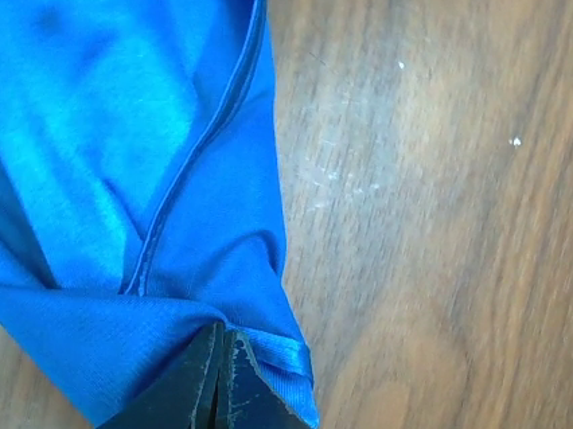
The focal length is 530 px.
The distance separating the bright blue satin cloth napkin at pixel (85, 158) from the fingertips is 6.4 cm.
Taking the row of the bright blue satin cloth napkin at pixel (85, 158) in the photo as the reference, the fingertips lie below it.
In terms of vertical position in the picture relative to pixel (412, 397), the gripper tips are further up.
